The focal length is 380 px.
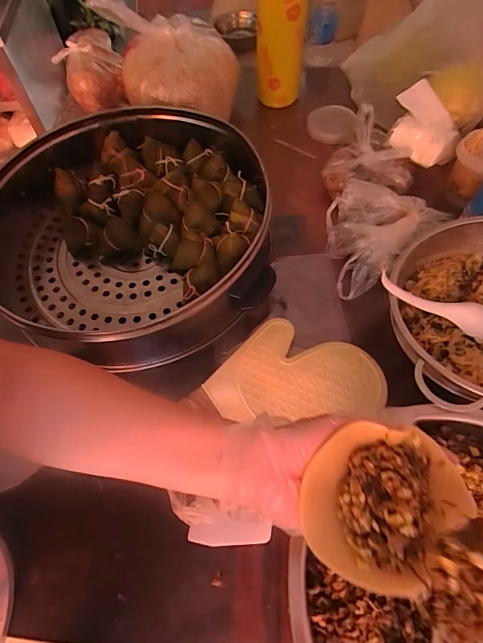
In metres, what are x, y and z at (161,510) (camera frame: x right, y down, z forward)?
(-0.098, 0.228, 0.475)

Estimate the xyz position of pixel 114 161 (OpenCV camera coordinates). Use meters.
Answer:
(-0.240, -0.304, 0.691)

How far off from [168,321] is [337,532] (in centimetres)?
28.1

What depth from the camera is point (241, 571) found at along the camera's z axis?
442 millimetres

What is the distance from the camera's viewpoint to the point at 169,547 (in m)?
0.46

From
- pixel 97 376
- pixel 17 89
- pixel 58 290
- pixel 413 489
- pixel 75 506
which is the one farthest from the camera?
pixel 17 89

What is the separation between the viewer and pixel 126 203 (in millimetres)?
647

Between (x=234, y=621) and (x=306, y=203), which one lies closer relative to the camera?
(x=234, y=621)

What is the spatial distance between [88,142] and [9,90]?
125.6 centimetres

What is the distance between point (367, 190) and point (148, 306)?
1.277ft

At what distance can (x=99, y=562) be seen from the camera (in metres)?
0.45

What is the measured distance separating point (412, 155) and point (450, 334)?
1.102 feet

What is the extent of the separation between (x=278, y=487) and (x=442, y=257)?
413mm

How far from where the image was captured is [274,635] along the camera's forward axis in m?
0.42

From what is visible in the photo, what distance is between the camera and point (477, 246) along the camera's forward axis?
1.728ft

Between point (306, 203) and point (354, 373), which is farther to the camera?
point (306, 203)

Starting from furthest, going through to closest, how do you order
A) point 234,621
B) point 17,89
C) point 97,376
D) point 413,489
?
point 17,89
point 234,621
point 97,376
point 413,489

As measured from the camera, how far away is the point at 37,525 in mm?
469

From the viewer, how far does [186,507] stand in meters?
0.44

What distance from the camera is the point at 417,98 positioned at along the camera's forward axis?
0.64 metres

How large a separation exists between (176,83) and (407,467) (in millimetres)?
740

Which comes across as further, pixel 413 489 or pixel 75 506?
pixel 75 506

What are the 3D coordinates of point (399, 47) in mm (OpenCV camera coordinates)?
(301, -526, 714)
